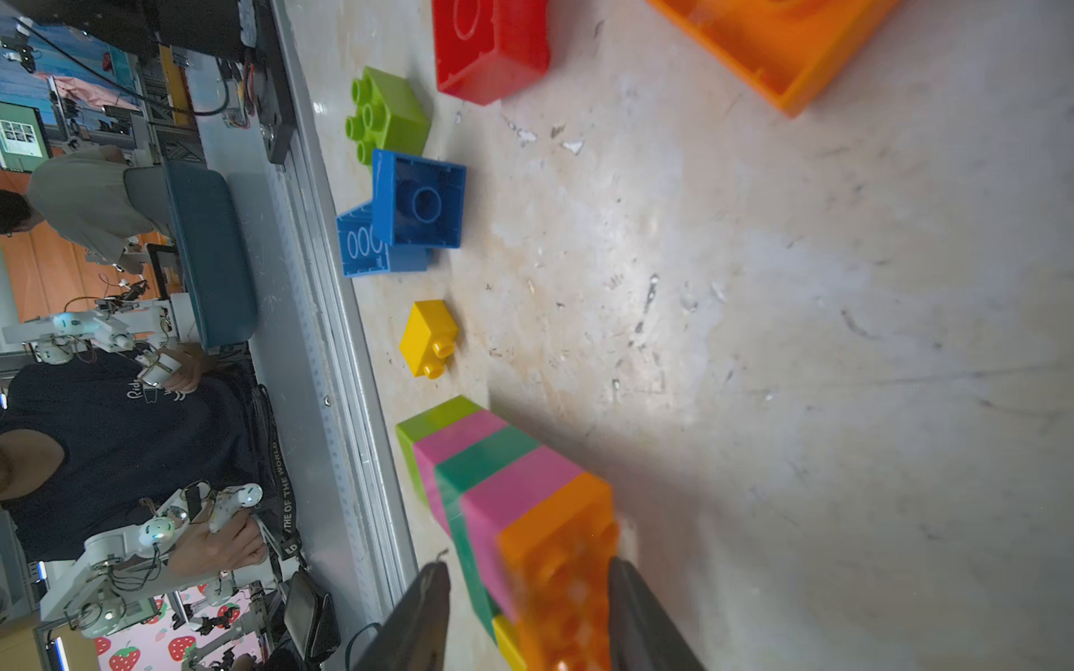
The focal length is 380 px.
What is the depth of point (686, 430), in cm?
10.6
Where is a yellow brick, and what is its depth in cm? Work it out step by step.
Position in the image: (427, 345)
Endpoints: (418, 375), (442, 301)
Apparent span = sqrt((442 - 418)**2 + (375 - 301)**2) = 78 px
Physical span ~ 3.7 cm
Depth = focal length * physical span / apparent span = 380 * 3.7 / 78 = 18.0 cm
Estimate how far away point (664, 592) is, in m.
0.12
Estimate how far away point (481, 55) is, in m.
0.11
